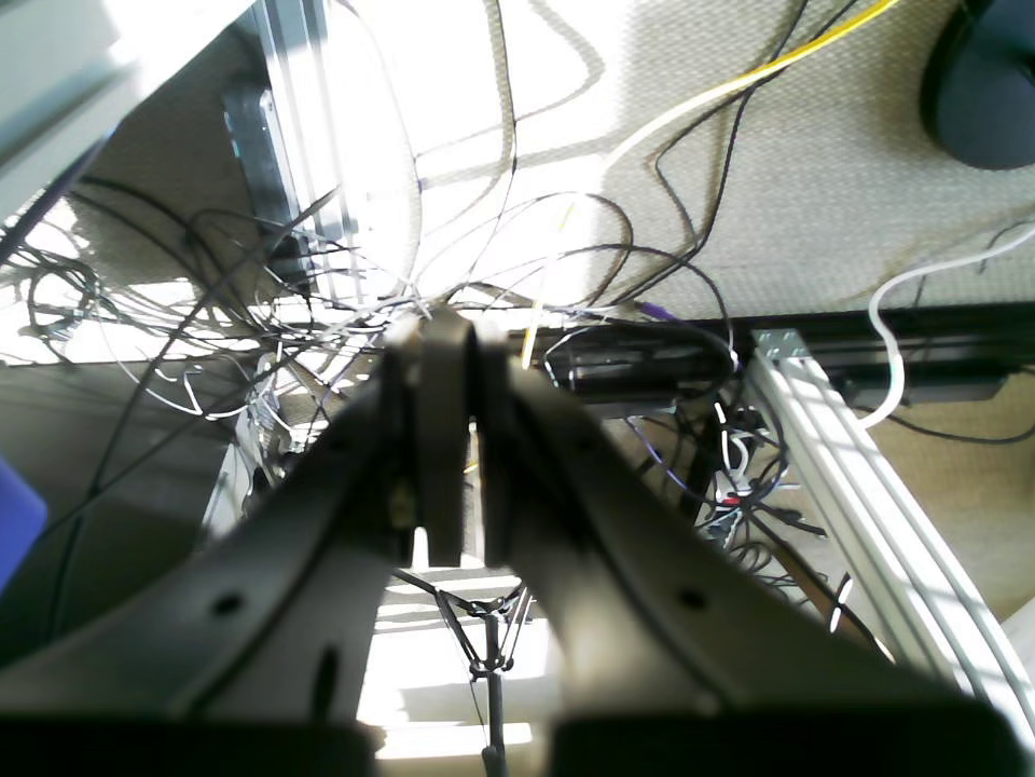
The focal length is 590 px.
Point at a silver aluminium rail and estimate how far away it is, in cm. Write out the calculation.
Pixel: (860, 486)
Opposite edges: (860, 587), (941, 537)
Span in pixels = √((941 - 860)² + (587 - 537)²) = 95 px
Physical span ≈ 8.8 cm
Depth = focal length × physical span / span in pixels = 590 × 8.8 / 95 = 54.7 cm
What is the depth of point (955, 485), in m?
0.980
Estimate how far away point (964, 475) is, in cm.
96.3
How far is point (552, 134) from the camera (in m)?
0.585
